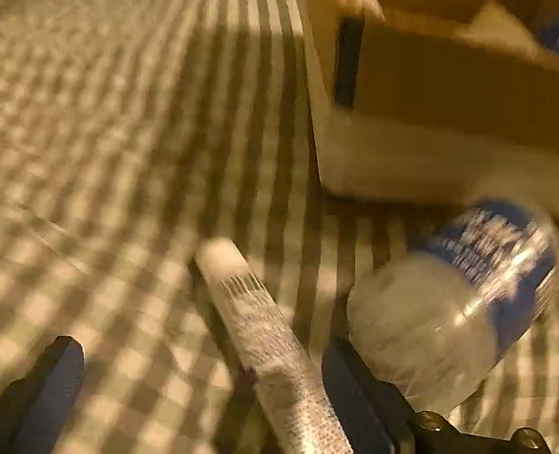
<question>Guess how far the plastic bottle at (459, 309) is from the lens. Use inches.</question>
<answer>roughly 5 in</answer>
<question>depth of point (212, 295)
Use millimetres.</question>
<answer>roughly 155 mm</answer>
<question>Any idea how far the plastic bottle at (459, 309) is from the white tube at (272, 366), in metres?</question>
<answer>roughly 0.07 m</answer>
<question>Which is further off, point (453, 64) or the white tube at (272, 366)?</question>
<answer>the white tube at (272, 366)</answer>
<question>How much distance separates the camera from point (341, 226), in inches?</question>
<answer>roughly 8 in</answer>
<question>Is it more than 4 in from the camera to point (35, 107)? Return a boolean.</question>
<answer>true</answer>
